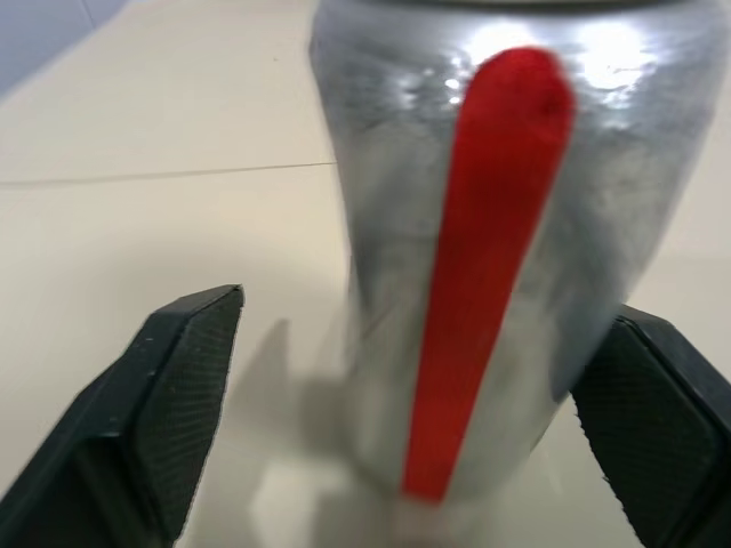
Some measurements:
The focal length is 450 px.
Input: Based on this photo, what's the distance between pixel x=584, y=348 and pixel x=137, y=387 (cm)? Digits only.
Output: 6.9
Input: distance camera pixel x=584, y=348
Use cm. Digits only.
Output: 7.5
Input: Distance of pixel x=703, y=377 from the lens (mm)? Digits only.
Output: 64
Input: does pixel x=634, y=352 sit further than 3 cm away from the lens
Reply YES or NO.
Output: YES
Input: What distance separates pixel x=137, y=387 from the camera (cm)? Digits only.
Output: 6.1
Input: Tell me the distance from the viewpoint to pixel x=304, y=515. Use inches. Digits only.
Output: 4.2
